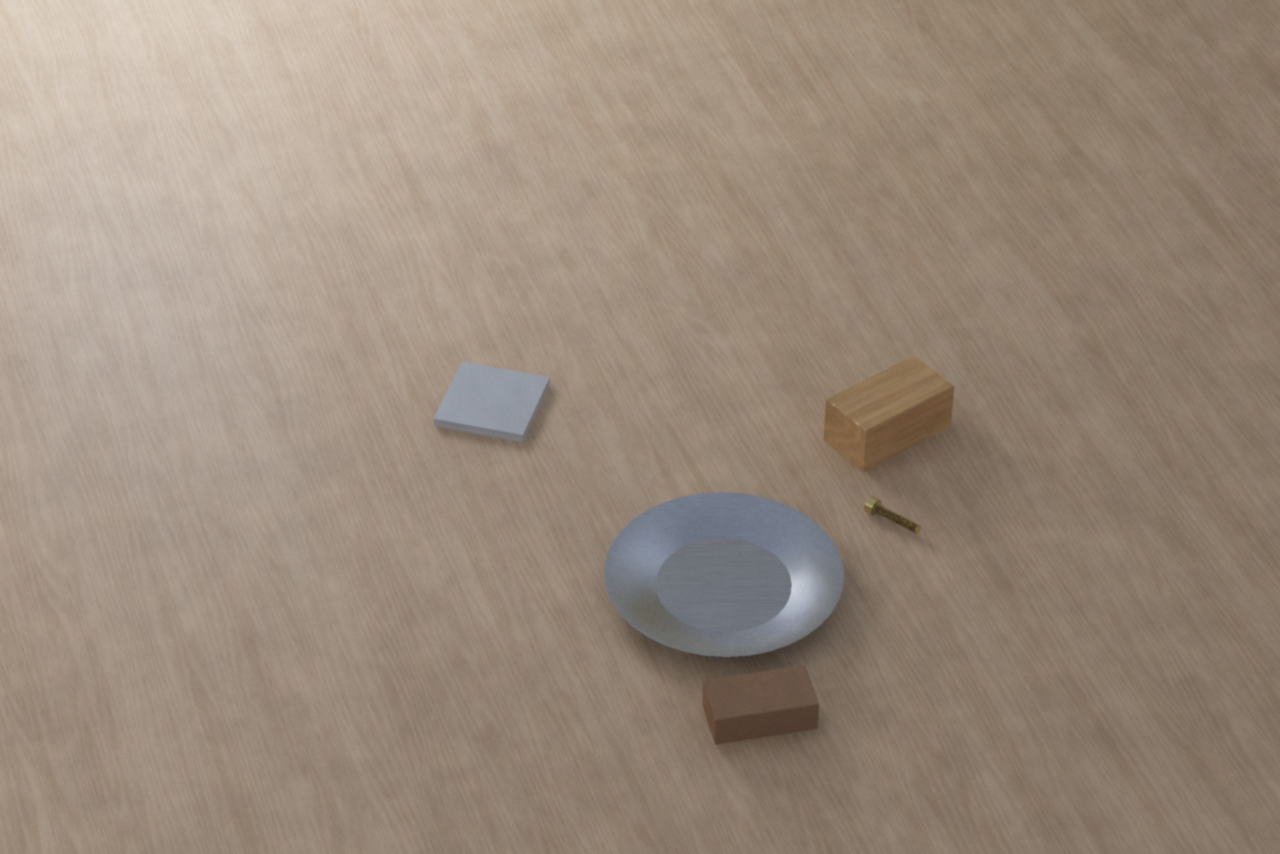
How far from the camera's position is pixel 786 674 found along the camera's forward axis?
248.4 cm

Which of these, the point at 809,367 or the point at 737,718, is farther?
the point at 809,367

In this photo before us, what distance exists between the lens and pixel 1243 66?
3175mm

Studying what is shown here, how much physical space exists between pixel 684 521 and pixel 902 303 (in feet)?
1.21

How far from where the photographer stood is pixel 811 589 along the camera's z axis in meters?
2.58

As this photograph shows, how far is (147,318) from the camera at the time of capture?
286.7cm

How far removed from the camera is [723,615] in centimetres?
256.9

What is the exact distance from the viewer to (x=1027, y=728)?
247.9 centimetres

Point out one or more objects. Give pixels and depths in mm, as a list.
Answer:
- box (760, 704): 2459 mm
- bolt (891, 515): 2652 mm

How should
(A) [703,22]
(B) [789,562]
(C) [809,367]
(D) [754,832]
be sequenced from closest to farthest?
(D) [754,832], (B) [789,562], (C) [809,367], (A) [703,22]

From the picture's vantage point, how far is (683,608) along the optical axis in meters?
2.58

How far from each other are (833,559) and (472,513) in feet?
1.01

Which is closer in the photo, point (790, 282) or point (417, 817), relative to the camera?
point (417, 817)

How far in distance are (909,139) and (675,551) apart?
2.087 ft

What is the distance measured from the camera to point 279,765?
8.032 feet

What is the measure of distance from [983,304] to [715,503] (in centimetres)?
38.1

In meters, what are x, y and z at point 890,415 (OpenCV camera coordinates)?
(0.213, -0.010, 2.692)

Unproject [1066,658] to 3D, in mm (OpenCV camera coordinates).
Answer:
(341, 185, 2538)
